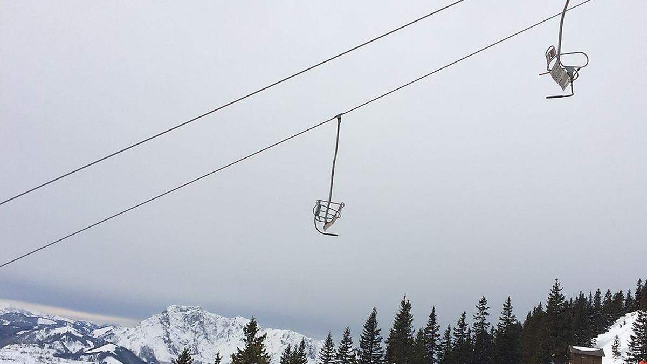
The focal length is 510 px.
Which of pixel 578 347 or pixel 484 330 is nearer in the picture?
pixel 578 347

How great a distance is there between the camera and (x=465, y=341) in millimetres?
74062

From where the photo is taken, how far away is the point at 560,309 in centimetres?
6322

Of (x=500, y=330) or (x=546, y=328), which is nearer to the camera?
(x=546, y=328)

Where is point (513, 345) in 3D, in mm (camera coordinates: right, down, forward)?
(26229, 22685, 71000)

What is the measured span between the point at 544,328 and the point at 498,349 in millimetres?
9822

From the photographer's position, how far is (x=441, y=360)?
240ft

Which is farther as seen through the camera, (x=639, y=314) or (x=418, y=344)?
(x=639, y=314)

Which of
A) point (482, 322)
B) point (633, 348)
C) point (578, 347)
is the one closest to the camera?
point (578, 347)

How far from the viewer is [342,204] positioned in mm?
7961

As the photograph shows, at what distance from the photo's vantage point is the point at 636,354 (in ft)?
215

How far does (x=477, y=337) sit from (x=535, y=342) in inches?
493

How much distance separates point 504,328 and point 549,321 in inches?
458

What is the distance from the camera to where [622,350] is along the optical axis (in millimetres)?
79250

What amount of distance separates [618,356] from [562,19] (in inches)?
3340

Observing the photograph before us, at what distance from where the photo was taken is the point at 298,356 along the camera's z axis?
59.6 meters

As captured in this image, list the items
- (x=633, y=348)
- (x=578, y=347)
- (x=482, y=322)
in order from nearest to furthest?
(x=578, y=347), (x=633, y=348), (x=482, y=322)

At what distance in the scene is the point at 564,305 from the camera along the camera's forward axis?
212 ft

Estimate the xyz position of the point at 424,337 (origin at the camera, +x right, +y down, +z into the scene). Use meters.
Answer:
(14.21, 21.91, 72.12)

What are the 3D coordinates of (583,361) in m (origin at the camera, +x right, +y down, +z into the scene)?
(26.22, 18.13, 51.81)

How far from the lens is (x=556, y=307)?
63312 millimetres

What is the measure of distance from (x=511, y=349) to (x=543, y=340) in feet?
36.0

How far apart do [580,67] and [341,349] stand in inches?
2487
